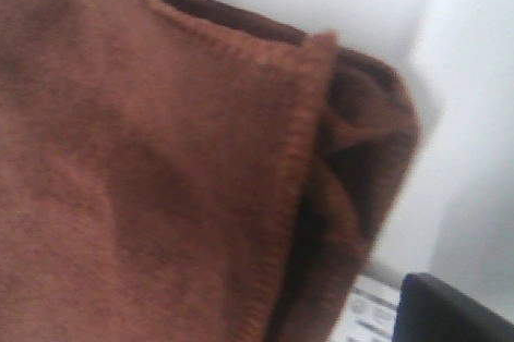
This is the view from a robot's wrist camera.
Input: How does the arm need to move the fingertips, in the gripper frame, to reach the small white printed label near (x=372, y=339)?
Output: Right 4.9 centimeters, down 2.1 centimeters, forward 1.9 centimeters.
